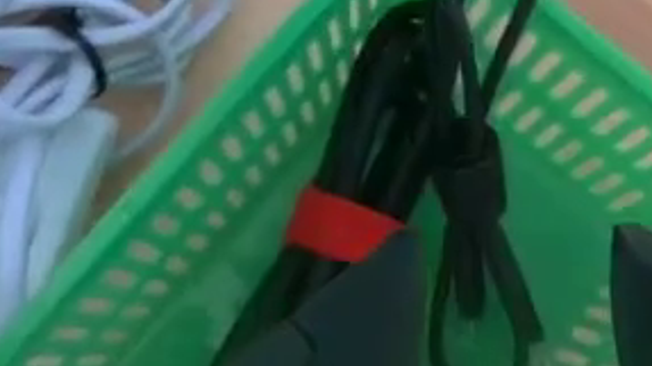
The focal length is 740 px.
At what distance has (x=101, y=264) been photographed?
0.499 ft

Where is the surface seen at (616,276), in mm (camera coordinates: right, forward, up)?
(40, 97, -13)

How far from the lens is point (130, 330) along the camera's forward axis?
186 millimetres

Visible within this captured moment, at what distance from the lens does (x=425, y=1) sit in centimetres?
16.1

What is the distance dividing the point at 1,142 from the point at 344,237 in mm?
76

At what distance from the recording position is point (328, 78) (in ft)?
0.597

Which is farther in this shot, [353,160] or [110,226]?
[353,160]

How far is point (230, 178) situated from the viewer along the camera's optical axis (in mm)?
177

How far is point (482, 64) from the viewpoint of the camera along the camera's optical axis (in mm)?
162

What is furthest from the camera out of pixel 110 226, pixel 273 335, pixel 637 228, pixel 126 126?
pixel 126 126

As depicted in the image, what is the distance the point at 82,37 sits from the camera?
175 millimetres

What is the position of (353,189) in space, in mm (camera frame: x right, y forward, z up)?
(7, 173, -1)

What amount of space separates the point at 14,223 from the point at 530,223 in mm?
126

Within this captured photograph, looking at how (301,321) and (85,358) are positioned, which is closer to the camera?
(301,321)

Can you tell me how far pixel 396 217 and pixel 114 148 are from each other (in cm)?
7.4

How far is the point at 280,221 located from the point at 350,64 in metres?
0.046

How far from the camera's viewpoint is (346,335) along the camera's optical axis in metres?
0.072

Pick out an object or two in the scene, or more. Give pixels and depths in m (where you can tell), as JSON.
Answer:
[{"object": "basket", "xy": [644, 180], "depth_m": 0.175}, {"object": "red band", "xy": [339, 226]}]
